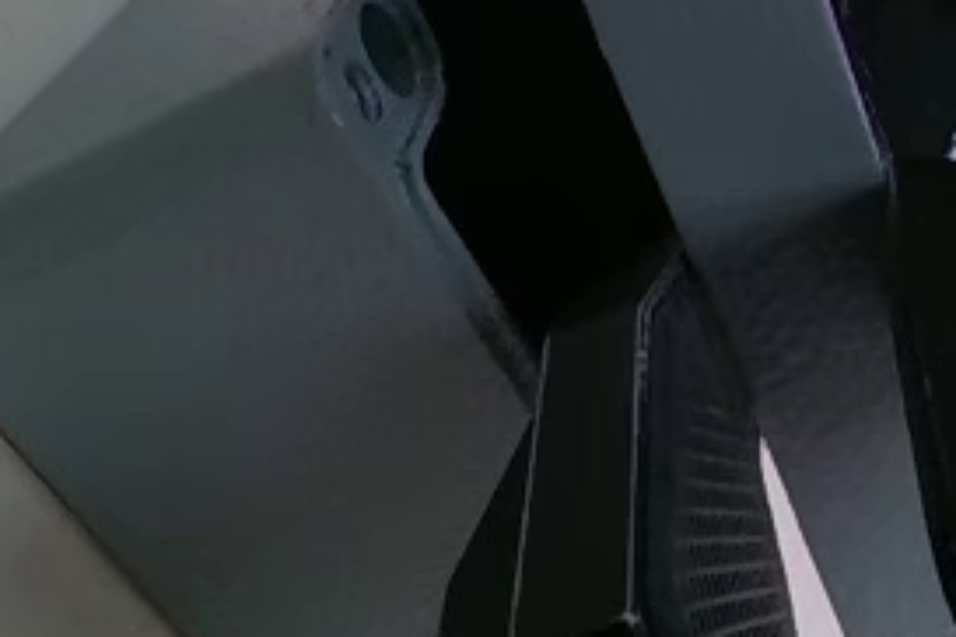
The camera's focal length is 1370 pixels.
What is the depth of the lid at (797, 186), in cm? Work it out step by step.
Actual span ≈ 1.5 cm
Opposite edges: (679, 234), (881, 153)
Span in the image = sqrt((881 - 679)^2 + (234 - 153)^2) = 218 px
Distance from the camera = focal length * actual span / span in the image = 1370 * 1.5 / 218 = 9.4 cm
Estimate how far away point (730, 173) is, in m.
0.091
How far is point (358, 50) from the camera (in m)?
0.101
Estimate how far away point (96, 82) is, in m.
0.118
